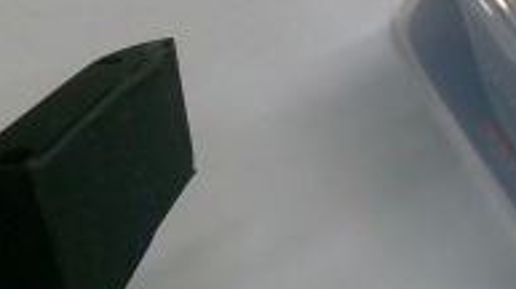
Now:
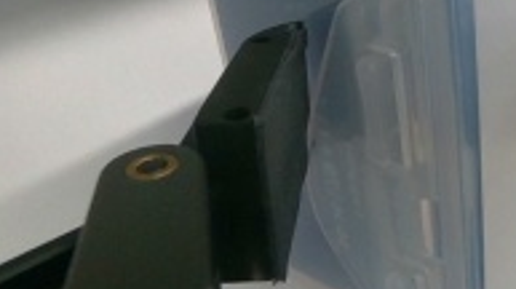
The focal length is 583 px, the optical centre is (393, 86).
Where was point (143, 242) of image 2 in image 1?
on the gripper
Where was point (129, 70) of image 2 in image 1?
out of view
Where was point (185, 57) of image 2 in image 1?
out of view
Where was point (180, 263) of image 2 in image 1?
on the gripper
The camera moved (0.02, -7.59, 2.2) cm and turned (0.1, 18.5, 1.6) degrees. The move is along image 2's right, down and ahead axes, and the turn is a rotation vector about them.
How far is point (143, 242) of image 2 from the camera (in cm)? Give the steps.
Match in image 1: it moves with the camera, so can't triangulate
Estimated depth ~ 6.2 cm
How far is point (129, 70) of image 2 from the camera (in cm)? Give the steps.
Match in image 1: out of view, so can't triangulate
Estimated depth ~ 18.1 cm
